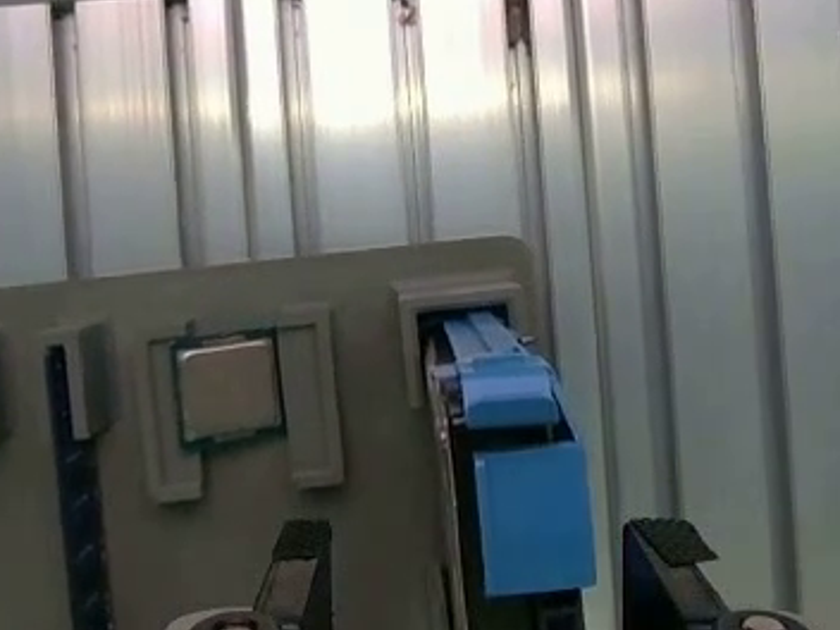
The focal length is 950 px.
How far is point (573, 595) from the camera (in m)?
0.175
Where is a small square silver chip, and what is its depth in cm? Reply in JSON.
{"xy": [230, 387], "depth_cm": 31.1}
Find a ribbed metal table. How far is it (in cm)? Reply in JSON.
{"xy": [807, 208], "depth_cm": 33.6}
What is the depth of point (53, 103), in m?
0.332
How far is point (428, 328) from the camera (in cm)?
29.3
